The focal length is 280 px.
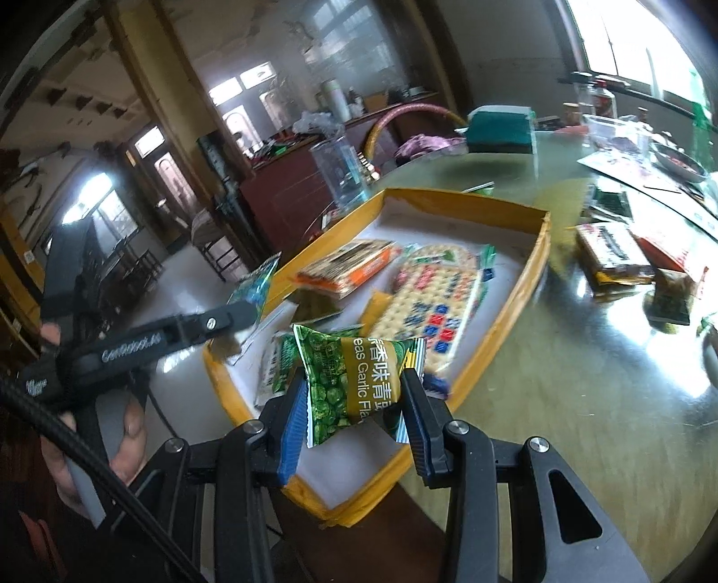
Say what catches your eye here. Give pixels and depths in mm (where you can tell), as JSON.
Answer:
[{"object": "round glass-topped table", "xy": [561, 358]}, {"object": "orange-edged pack", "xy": [354, 269], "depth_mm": 247}, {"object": "teal box", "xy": [498, 130], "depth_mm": 397}, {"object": "green garlic-pea packet", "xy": [354, 376], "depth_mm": 110}, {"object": "cracker pack", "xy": [434, 301], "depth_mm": 184}]

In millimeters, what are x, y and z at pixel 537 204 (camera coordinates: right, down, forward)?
(248, -136, 302)

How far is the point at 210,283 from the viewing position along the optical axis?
242.2 cm

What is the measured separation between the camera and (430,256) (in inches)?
10.21

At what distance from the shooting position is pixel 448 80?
4.191ft

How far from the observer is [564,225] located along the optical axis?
25.5 centimetres

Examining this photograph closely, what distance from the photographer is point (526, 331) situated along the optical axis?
219mm

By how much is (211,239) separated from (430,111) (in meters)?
1.859

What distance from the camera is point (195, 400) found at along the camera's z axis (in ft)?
4.528

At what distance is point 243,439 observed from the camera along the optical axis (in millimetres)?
71

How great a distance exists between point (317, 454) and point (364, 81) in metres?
1.660

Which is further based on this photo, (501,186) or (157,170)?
(157,170)

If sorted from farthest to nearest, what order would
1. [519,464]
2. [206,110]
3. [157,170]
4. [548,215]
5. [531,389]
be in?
[157,170] → [206,110] → [548,215] → [531,389] → [519,464]

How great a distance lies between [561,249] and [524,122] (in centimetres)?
31.7

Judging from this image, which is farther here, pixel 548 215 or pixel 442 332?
pixel 548 215

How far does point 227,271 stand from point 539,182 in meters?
2.589

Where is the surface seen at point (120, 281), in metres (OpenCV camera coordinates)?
(-3.526, -0.333, 3.007)

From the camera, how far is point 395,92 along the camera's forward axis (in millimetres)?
1178
